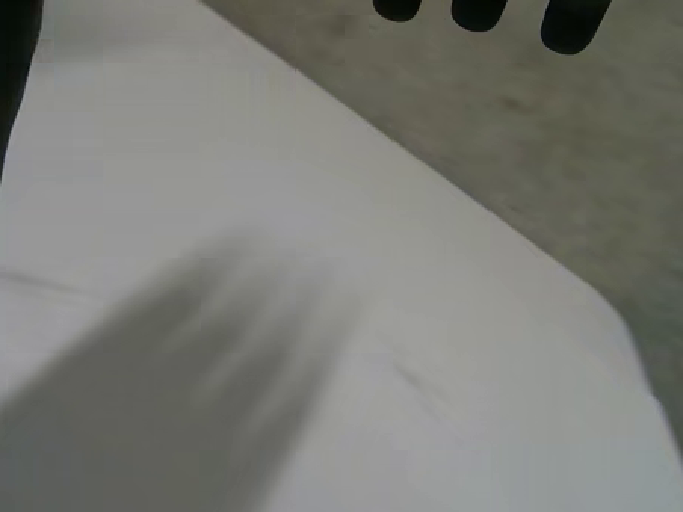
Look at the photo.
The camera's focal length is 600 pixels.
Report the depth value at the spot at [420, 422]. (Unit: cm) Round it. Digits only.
34
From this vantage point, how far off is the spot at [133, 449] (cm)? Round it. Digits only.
23
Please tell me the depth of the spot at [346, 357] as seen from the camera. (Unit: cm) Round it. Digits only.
34
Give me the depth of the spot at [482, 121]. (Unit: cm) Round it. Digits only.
64
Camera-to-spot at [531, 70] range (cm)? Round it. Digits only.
61
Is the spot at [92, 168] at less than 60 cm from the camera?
Yep.
